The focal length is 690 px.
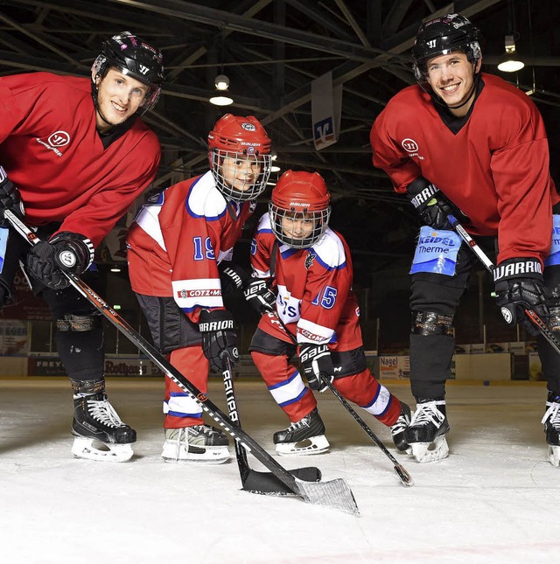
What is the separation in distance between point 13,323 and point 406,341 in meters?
7.54

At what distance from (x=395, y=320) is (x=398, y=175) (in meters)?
12.5

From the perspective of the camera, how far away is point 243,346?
14492 millimetres

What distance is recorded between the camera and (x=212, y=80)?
6.73 meters

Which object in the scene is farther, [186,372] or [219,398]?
[219,398]

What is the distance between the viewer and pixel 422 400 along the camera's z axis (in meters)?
2.11

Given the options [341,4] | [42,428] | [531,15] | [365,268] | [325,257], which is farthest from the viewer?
[365,268]

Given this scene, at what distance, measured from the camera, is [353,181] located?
1140 cm

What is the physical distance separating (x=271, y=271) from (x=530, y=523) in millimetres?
1429

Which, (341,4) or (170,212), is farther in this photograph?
(341,4)

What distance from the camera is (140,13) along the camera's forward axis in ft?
21.4

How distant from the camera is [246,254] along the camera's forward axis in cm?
1463

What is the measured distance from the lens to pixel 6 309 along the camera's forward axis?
43.5 ft

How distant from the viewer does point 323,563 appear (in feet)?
3.20

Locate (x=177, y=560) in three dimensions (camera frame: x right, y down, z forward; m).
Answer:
(-0.14, 0.39, 0.97)

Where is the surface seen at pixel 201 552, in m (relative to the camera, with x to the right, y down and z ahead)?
(-0.11, 0.40, 1.02)

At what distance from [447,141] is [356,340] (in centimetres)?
80

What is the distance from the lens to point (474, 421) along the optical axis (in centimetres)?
339

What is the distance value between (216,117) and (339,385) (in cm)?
618

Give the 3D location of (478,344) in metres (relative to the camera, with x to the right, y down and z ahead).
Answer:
(3.54, 1.11, 12.40)

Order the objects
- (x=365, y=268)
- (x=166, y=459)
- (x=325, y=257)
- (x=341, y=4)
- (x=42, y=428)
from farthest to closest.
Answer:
(x=365, y=268), (x=341, y=4), (x=42, y=428), (x=325, y=257), (x=166, y=459)

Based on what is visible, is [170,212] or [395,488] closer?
[395,488]

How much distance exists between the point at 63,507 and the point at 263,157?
1.26m
